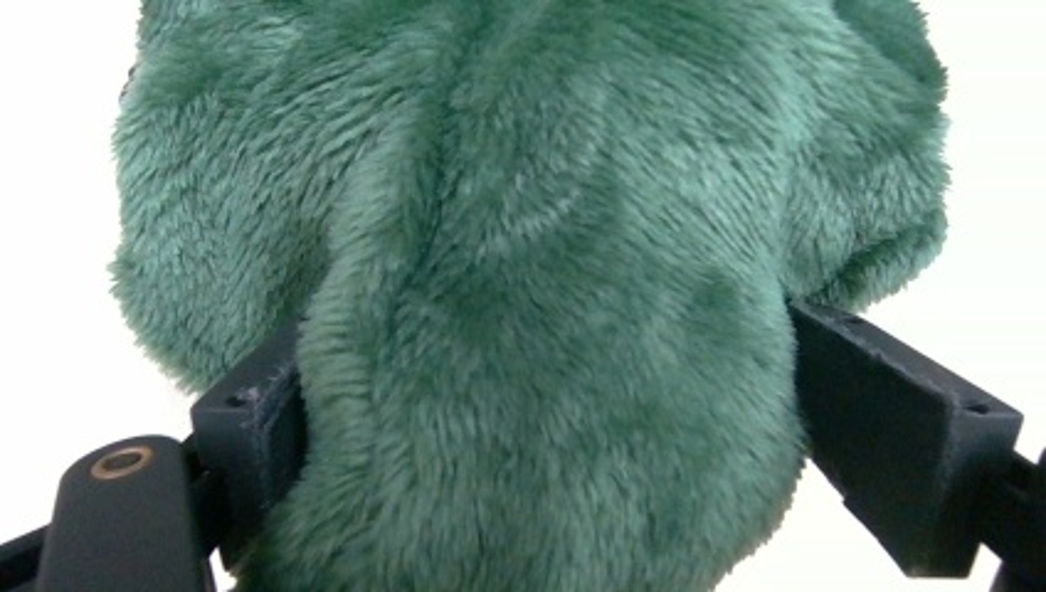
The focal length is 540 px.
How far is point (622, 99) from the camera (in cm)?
7.4
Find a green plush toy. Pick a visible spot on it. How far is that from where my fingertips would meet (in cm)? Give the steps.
Where the fingertips would meet: at (568, 331), depth ≈ 11.4 cm
Green plush toy: at (539, 191), depth ≈ 7.3 cm
Forward = object depth − fingertip depth = 7.3 − 11.4 = -4.1 cm
Right of the fingertips ≈ -0.7 cm
Down from the fingertips ≈ -2.2 cm
Distance = √(forward² + right² + down²) = √((-4.1)² + (-0.7)² + (-2.2)²) = 4.7 cm
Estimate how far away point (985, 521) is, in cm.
6.6
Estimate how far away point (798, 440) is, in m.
0.081
